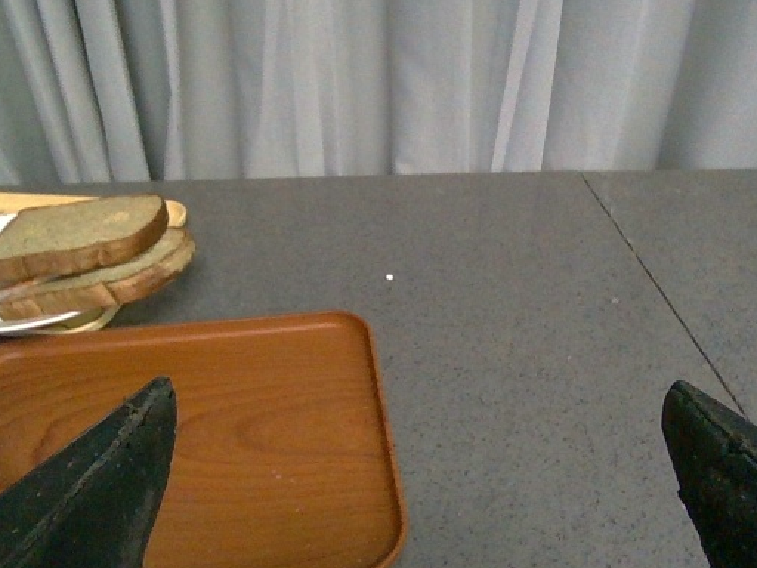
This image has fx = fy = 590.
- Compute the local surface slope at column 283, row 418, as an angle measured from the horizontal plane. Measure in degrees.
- around 0°
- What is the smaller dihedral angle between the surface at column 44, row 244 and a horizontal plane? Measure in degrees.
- around 1°
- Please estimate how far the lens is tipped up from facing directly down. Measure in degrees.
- around 54°
